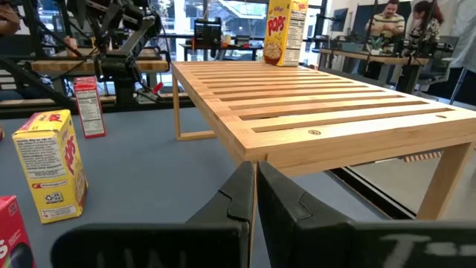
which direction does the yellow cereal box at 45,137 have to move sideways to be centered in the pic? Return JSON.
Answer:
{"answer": "right"}
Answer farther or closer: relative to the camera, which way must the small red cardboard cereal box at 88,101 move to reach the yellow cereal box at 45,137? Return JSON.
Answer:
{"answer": "closer"}
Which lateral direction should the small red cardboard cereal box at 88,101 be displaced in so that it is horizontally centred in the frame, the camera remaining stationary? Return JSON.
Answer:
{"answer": "right"}
